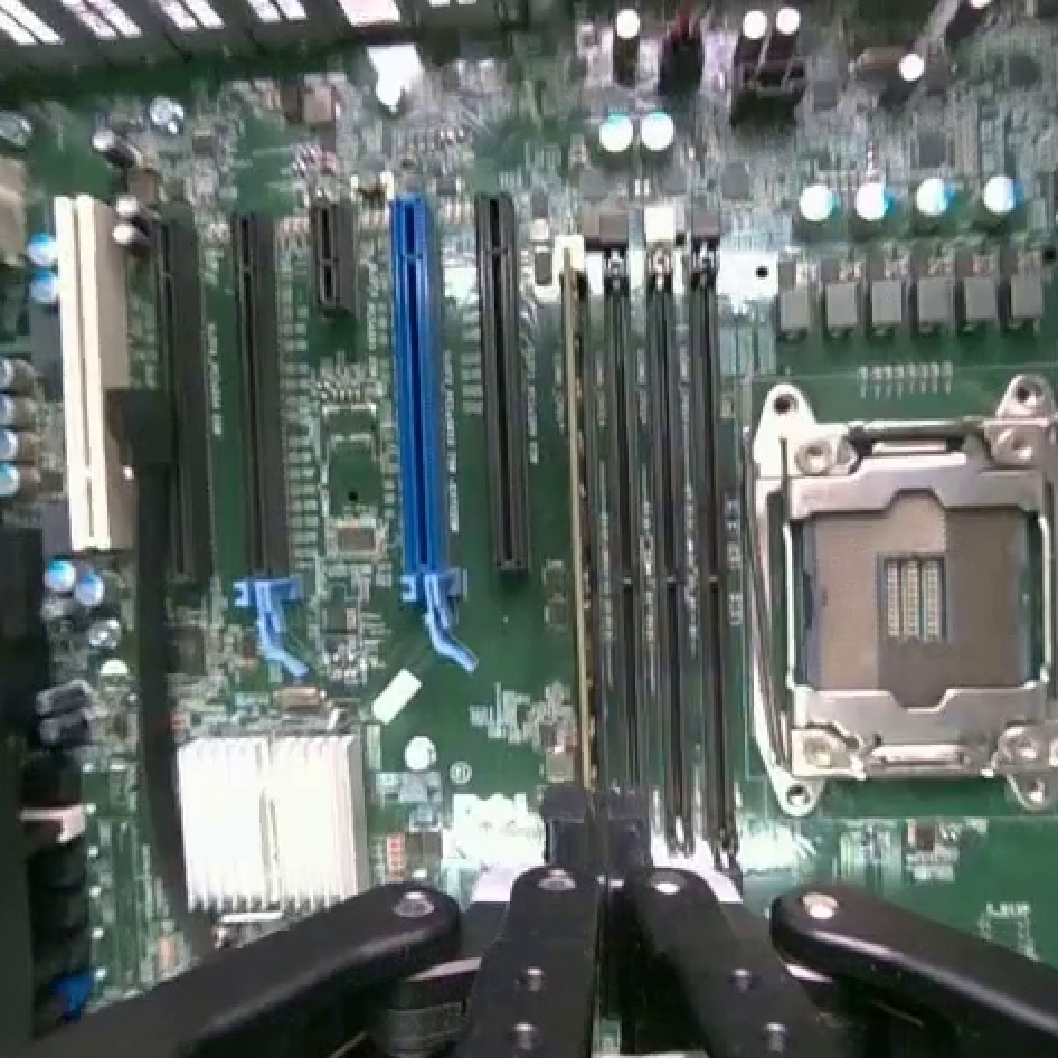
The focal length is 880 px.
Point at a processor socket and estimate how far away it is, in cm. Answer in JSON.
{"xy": [915, 542], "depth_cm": 20.8}
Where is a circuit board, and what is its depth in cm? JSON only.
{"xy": [484, 694], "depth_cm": 22.1}
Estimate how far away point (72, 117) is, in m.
0.226
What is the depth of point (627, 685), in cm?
21.5
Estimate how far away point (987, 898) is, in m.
0.212
